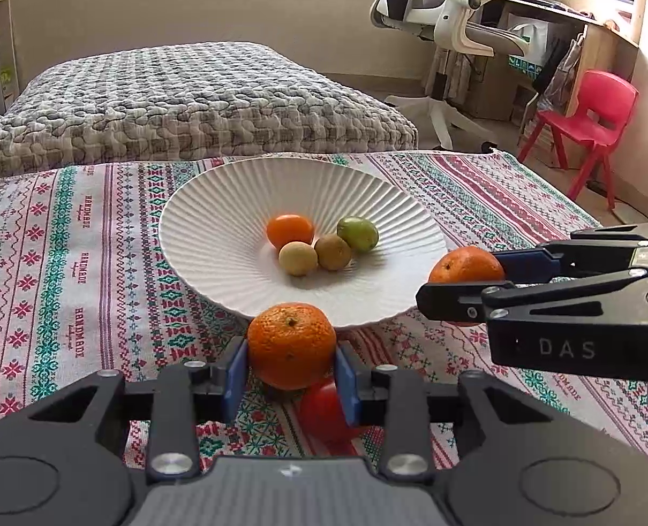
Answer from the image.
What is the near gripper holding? It is holding an orange citrus fruit between its jaws.
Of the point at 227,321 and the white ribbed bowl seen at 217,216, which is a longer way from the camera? the white ribbed bowl seen at 217,216
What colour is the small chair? Pinkish red
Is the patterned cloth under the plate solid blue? No, it's white with red and green patterns.
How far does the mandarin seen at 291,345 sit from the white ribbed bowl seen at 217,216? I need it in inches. 7.5 inches
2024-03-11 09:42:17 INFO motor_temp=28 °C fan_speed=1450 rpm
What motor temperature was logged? The logged motor temperature was 28 °C.
